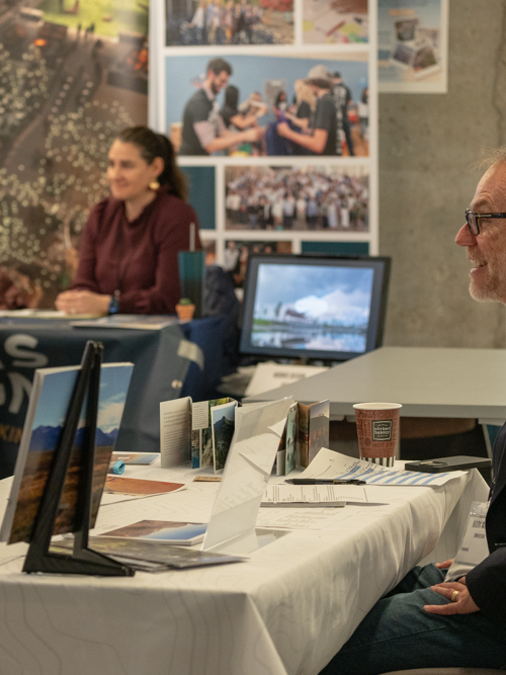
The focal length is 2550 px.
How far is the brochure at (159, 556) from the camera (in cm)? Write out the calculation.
Opposite edges: (50, 546), (244, 559)
Actual size ≈ 32.5 cm
Size in the image = sqrt((244 - 50)^2 + (559 - 546)^2) = 194 px
Depth = focal length * actual size / size in the image = 2550 * 32.5 / 194 = 427.2 cm
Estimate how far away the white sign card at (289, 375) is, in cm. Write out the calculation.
Opposite edges: (244, 394), (327, 367)
Actual size ≈ 25.5 cm
Size in the image = sqrt((327 - 244)^2 + (394 - 367)^2) = 87 px
Depth = focal length * actual size / size in the image = 2550 * 25.5 / 87 = 747.4 cm
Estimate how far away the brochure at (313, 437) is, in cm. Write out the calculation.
Opposite edges: (306, 403), (306, 466)
Actual size ≈ 12.2 cm
Size in the image = 466 - 403 = 63 px
Depth = focal length * actual size / size in the image = 2550 * 12.2 / 63 = 493.8 cm
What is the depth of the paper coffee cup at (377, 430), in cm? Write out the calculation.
Opposite edges: (381, 402), (381, 465)
Actual size ≈ 12.2 cm
Size in the image = 465 - 402 = 63 px
Depth = focal length * actual size / size in the image = 2550 * 12.2 / 63 = 493.8 cm
